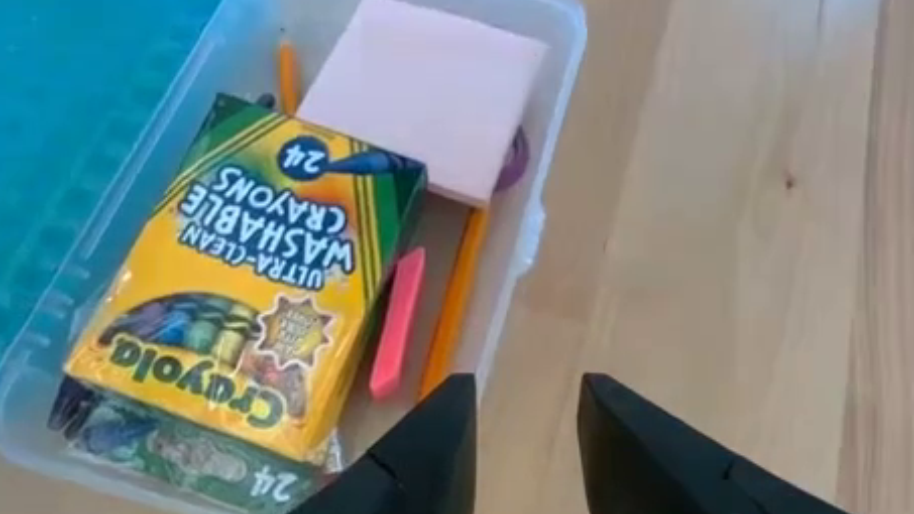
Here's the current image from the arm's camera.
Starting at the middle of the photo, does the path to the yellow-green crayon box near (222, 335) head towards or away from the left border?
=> Towards
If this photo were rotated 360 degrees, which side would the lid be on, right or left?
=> Left
